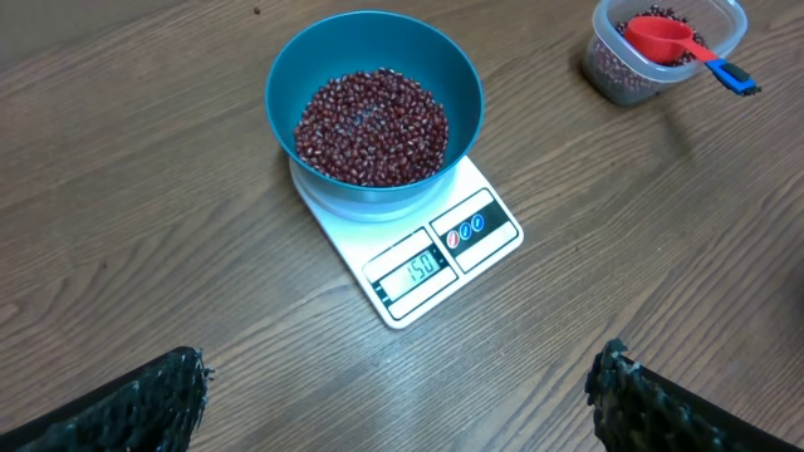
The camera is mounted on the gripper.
1. how far in front of the tool tip is the white scale at pixel (417, 244), along the approach
(Unit: mm) Number only.
243
2. Where is the bowl at pixel (367, 42) vertically relative to where my hand is pointing, in the wrist camera image in mm? Number only. Positive means up.
61
3. Along the gripper's pointing direction, how far is the fingertip plane from the bowl at pixel (367, 42) in mm? Number only.
322
